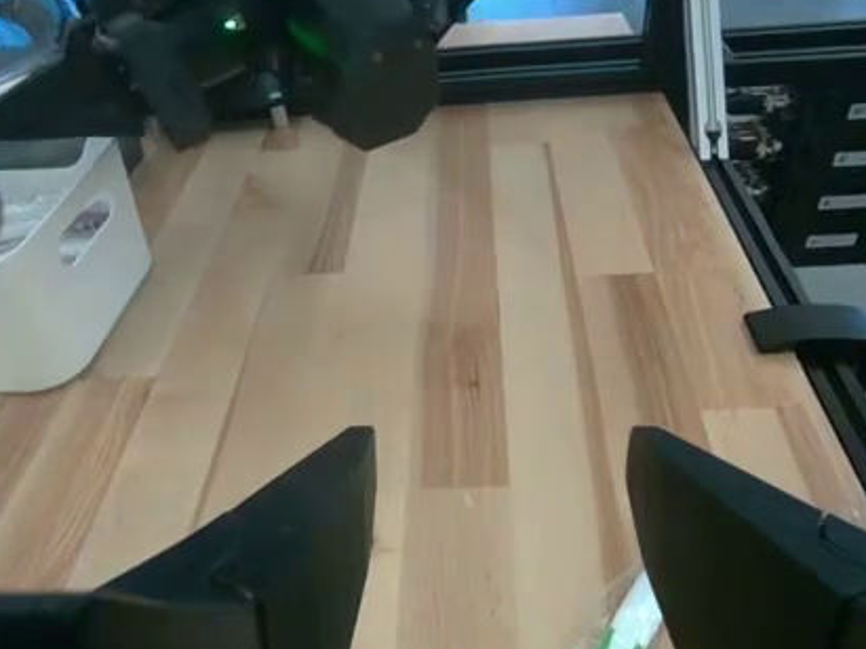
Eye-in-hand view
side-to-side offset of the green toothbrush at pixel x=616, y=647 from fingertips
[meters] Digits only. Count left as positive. -0.046
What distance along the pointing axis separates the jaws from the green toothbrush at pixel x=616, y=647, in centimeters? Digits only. 8.7
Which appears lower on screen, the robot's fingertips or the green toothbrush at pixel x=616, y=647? the green toothbrush at pixel x=616, y=647
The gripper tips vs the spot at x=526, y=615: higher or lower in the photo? higher
